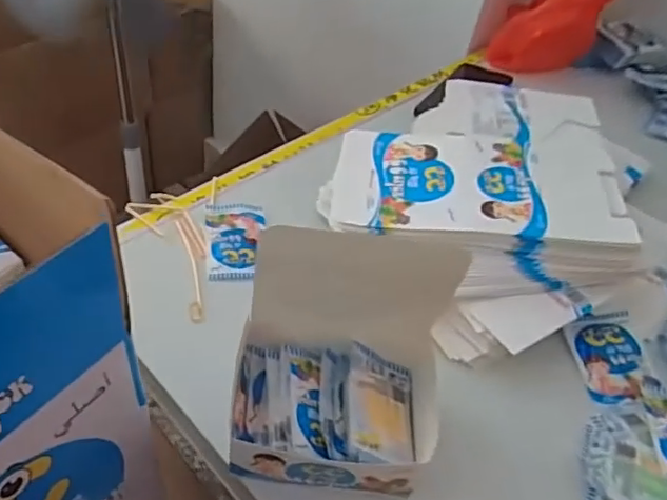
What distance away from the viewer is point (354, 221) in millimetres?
584

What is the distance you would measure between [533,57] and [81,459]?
80.4cm

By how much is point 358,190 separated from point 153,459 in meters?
0.321

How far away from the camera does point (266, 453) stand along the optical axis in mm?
436

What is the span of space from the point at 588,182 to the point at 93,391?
0.498 metres

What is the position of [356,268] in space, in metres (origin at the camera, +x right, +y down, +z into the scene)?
(0.013, 0.015, 0.454)

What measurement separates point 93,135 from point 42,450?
86.6 cm

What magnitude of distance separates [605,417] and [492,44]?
59.0cm

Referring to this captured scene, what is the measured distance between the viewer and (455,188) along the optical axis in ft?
2.026

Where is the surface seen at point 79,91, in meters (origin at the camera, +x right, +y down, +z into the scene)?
(-0.457, -0.283, 1.059)

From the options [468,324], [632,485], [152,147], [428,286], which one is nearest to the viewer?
[428,286]

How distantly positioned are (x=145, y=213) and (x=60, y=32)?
0.522m

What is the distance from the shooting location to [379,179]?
628mm

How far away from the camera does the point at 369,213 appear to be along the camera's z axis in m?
0.594

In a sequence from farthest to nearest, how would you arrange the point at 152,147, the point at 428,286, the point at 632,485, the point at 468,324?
the point at 152,147 > the point at 468,324 > the point at 632,485 > the point at 428,286

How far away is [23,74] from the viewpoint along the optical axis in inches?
38.67

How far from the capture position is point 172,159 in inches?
61.60

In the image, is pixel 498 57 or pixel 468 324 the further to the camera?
pixel 498 57

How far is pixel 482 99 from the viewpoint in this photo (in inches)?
28.09

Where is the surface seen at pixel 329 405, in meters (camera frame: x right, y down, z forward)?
(-0.006, 0.123, 0.481)

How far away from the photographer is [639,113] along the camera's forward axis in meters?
0.915

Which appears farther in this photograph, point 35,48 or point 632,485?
point 35,48
